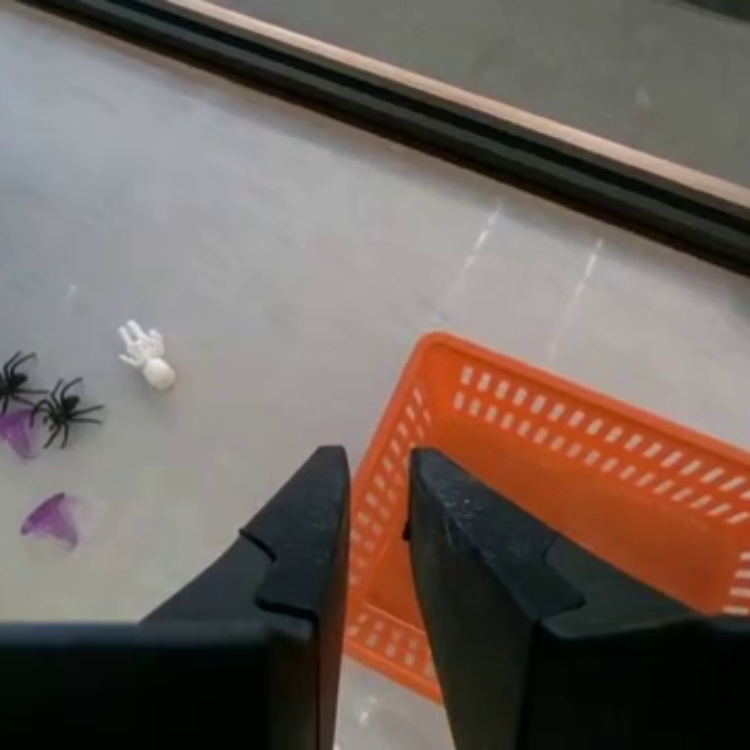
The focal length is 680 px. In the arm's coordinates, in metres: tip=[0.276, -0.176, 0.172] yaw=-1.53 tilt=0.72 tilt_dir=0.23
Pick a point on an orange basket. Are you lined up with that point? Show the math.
Orange basket: at (713, 521)
Going straight down, the gripper lands at: (424, 564)
Gap right in the image ≈ 0.113 m
Gap up in the image ≈ 0.015 m
Image right, in the arm's axes = (cos(yaw), sin(yaw)) = (cos(-1.53), sin(-1.53)) = (0.041, -0.999)
Image up, in the arm's axes = (-sin(yaw), cos(yaw)) = (0.999, 0.041)
Move = gap right × image right + gap up × image up = 0.113 × (0.041, -0.999) + 0.015 × (0.999, 0.041) = (0.020, -0.112) m
Goal = tip + move = (0.276, -0.176) + (0.020, -0.112) = (0.296, -0.288) m
Length of the move = √(0.020² + (-0.112)²) = 0.114 m
Lined up (within 0.02 m)? 0.114 ≥ 0.02, so no
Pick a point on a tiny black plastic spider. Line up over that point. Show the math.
Tiny black plastic spider: at (61, 409)
Going straight down, the gripper lands at: (424, 564)
Gap right in the image ≈ -0.162 m
Gap up in the image ≈ 0.069 m
Image right, in the arm's axes = (cos(yaw), sin(yaw)) = (cos(-1.53), sin(-1.53)) = (0.041, -0.999)
Image up, in the arm's axes = (-sin(yaw), cos(yaw)) = (0.999, 0.041)
Move = gap right × image right + gap up × image up = -0.162 × (0.041, -0.999) + 0.069 × (0.999, 0.041) = (0.062, 0.165) m
Goal = tip + move = (0.276, -0.176) + (0.062, 0.165) = (0.338, -0.011) m
Length of the move = √(0.062² + 0.165²) = 0.176 m
Lined up before moving (within 0.02 m)? 0.176 ≥ 0.02, so no
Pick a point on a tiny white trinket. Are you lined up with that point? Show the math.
Tiny white trinket: at (144, 342)
Going straight down, the gripper lands at: (424, 564)
Gap right in the image ≈ -0.122 m
Gap up in the image ≈ 0.098 m
Image right, in the arm's axes = (cos(yaw), sin(yaw)) = (cos(-1.53), sin(-1.53)) = (0.041, -0.999)
Image up, in the arm's axes = (-sin(yaw), cos(yaw)) = (0.999, 0.041)
Move = gap right × image right + gap up × image up = -0.122 × (0.041, -0.999) + 0.098 × (0.999, 0.041) = (0.093, 0.126) m
Goal = tip + move = (0.276, -0.176) + (0.093, 0.126) = (0.369, -0.050) m
Length of the move = √(0.093² + 0.126²) = 0.157 m
Lined up (within 0.02 m)? 0.157 ≥ 0.02, so no
